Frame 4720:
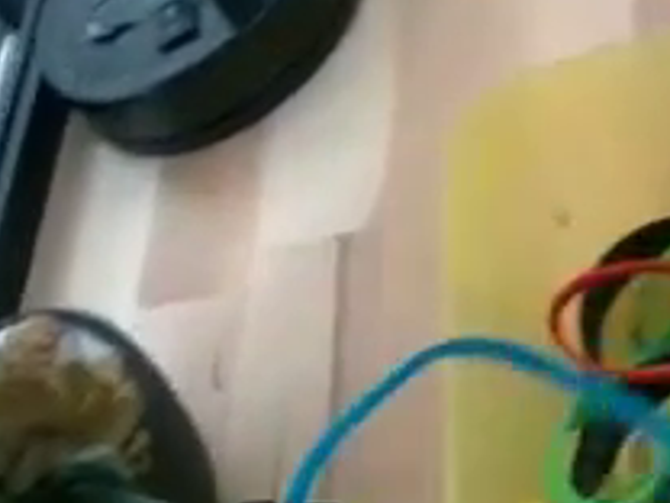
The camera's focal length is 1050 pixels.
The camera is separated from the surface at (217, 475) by 293 mm.
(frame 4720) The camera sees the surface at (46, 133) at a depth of 402 mm.
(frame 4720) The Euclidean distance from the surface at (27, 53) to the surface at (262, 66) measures 120 mm.
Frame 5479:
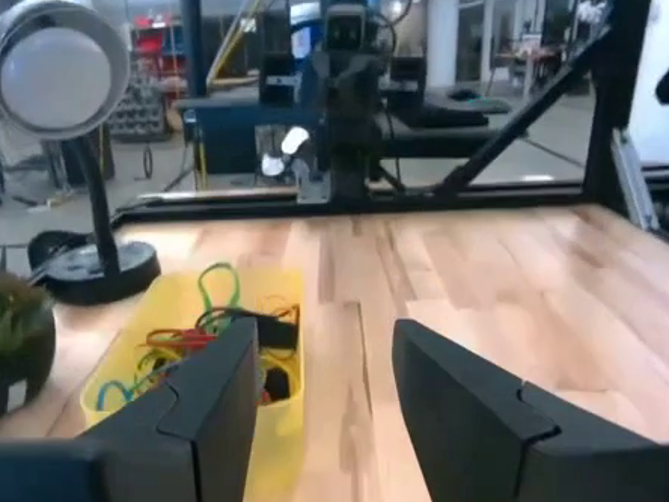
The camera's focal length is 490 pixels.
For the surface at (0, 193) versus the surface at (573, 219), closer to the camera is the surface at (573, 219).
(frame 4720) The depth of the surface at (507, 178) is 241 mm.
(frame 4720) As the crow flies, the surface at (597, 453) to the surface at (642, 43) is 84 mm.
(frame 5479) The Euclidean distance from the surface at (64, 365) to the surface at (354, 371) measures 221 mm.
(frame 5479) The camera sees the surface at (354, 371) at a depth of 319 mm.
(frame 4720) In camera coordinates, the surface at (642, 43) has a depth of 226 mm.
